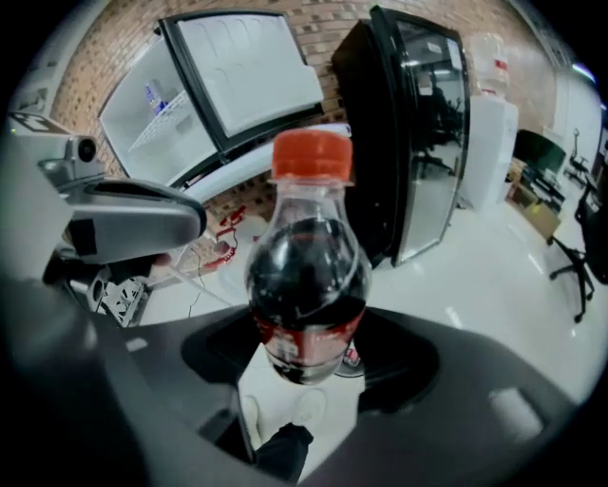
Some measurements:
- nearer the camera, pixel (184,223) or pixel (267,158): pixel (184,223)
- distance to pixel (230,126) minus distance to the red-capped cola bottle located at (307,284): 205 millimetres
- pixel (382,288) ↔ the red-capped cola bottle located at (307,284) distance: 791 millimetres
- pixel (378,301) distance from lens: 652 millimetres
- pixel (430,315) depth: 505 millimetres
